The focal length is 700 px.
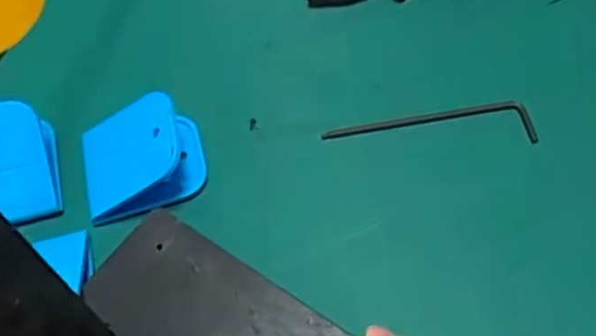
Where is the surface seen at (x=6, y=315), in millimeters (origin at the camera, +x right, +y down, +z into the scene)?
(-80, 40, 201)

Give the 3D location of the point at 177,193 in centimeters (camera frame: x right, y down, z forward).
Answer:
(-5.6, 1.2, 33.6)

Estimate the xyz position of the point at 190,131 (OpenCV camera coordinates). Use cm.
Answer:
(-5.3, -1.8, 35.3)

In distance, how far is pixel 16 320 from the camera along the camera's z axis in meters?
0.206

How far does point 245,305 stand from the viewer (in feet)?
0.952

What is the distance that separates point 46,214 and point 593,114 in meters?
0.306

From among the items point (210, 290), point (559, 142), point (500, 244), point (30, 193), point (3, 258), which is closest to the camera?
point (3, 258)

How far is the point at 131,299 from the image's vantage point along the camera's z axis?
0.298 metres

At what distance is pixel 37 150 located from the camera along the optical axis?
1.103 feet

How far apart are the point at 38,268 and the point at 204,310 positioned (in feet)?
0.325

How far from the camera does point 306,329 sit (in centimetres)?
28.3

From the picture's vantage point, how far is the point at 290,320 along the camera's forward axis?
286 millimetres

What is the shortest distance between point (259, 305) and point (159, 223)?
0.058 m

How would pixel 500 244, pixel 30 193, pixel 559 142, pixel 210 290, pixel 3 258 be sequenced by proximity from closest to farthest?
pixel 3 258 < pixel 210 290 < pixel 30 193 < pixel 559 142 < pixel 500 244

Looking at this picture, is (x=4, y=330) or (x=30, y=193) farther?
(x=30, y=193)

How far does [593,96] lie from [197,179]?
0.784 ft

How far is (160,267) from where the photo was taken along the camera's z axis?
0.302 meters

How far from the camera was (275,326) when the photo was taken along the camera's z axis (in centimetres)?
28.5

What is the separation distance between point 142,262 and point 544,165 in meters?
0.271

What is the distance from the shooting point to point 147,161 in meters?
0.325

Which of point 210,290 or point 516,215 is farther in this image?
point 516,215

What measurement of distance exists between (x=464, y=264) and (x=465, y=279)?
0.010m

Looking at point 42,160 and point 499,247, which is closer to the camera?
point 42,160
